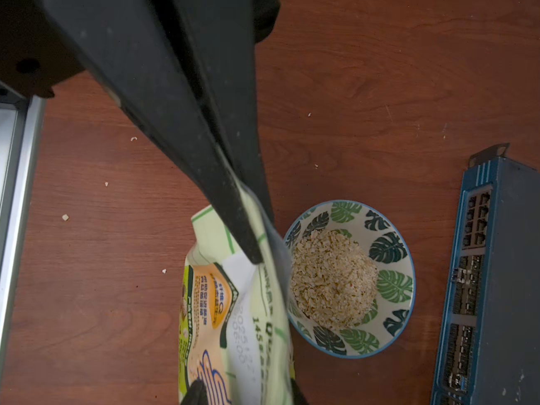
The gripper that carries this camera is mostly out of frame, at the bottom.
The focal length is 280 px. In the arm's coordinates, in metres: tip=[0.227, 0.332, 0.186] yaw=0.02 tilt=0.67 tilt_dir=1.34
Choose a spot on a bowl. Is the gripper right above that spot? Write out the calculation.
Bowl: pixel (395, 251)
Where the gripper would land: (247, 397)
Gap right in the picture ≈ 0.159 m
Gap up in the picture ≈ 0.068 m
Picture right, in the arm's axes = (cos(yaw), sin(yaw)) = (cos(0.02), sin(0.02)) = (1.000, 0.020)
Picture up, in the arm's axes = (-sin(yaw), cos(yaw)) = (-0.020, 1.000)
Move = gap right × picture right + gap up × picture up = 0.159 × (1.000, 0.020) + 0.068 × (-0.020, 1.000) = (0.158, 0.071) m
New position = tip + move = (0.227, 0.332) + (0.158, 0.071) = (0.385, 0.403) m
Distance to move = √(0.158² + 0.071²) = 0.173 m
Lined up (within 0.02 m)? 0.173 ≥ 0.02, so no
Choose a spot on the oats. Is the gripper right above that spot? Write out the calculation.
Oats: pixel (333, 280)
Where the gripper would land: (247, 397)
Gap right in the picture ≈ 0.110 m
Gap up in the picture ≈ 0.044 m
Picture right, in the arm's axes = (cos(yaw), sin(yaw)) = (cos(0.02), sin(0.02)) = (1.000, 0.020)
Picture up, in the arm's axes = (-sin(yaw), cos(yaw)) = (-0.020, 1.000)
Move = gap right × picture right + gap up × picture up = 0.110 × (1.000, 0.020) + 0.044 × (-0.020, 1.000) = (0.109, 0.046) m
New position = tip + move = (0.227, 0.332) + (0.109, 0.046) = (0.336, 0.378) m
Distance to move = √(0.109² + 0.046²) = 0.118 m
Lined up (within 0.02 m)? 0.118 ≥ 0.02, so no
